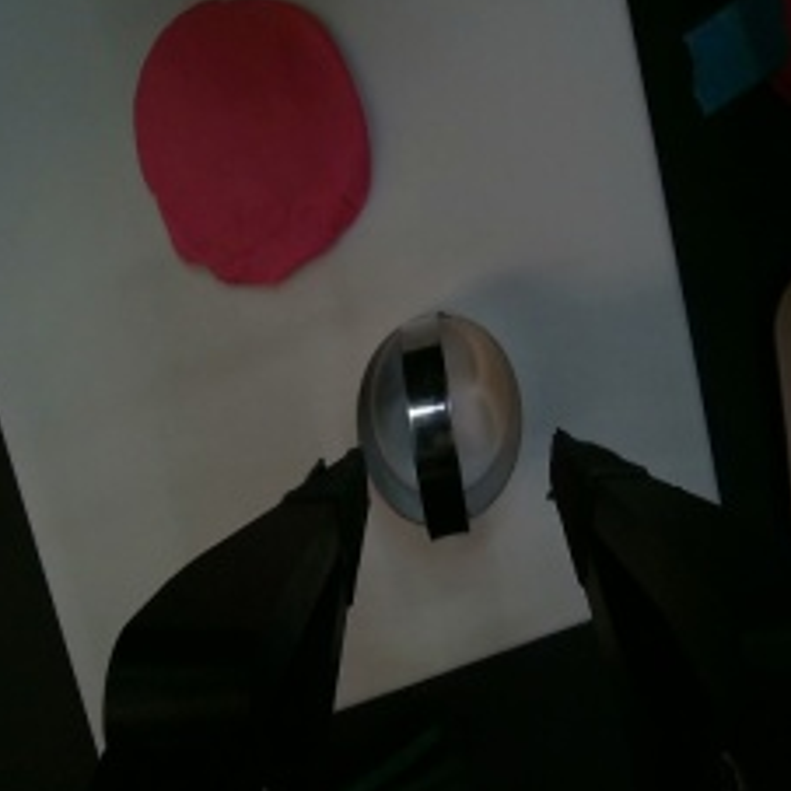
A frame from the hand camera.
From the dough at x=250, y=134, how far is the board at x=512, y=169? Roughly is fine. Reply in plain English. Best guess: 0.10m.
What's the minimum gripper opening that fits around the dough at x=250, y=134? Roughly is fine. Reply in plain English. 0.08m
